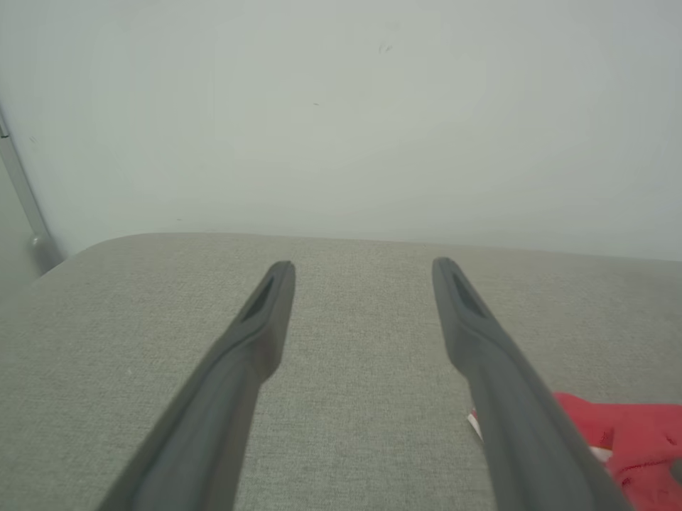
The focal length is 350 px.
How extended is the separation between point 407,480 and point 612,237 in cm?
70.7

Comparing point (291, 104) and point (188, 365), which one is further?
point (291, 104)

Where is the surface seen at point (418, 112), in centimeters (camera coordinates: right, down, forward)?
(13.0, -24.3, 57.2)

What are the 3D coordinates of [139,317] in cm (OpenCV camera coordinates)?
(-18.9, 5.8, 35.0)

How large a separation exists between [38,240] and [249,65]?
1.893 ft

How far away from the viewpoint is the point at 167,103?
0.608 meters

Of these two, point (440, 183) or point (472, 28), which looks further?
point (440, 183)

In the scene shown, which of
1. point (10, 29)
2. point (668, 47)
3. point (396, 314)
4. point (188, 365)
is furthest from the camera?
point (10, 29)

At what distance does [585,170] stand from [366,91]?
0.429m

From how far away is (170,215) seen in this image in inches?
28.54

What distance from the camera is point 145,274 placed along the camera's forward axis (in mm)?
418

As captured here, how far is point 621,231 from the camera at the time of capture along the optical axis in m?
0.651

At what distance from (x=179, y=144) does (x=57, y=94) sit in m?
0.214

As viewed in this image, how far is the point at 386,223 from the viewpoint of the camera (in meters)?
0.683

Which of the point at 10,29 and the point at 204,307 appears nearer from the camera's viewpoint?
the point at 204,307

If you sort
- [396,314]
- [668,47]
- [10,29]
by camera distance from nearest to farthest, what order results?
1. [396,314]
2. [668,47]
3. [10,29]

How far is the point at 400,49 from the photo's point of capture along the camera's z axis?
1.728 ft

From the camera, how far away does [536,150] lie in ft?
1.916

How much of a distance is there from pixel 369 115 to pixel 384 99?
0.116 feet

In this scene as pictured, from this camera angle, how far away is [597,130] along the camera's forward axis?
21.91 inches

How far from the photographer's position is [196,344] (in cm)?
31.6

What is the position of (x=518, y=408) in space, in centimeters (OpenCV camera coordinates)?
(3.1, 2.7, 5.9)

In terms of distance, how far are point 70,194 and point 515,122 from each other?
2.783 ft
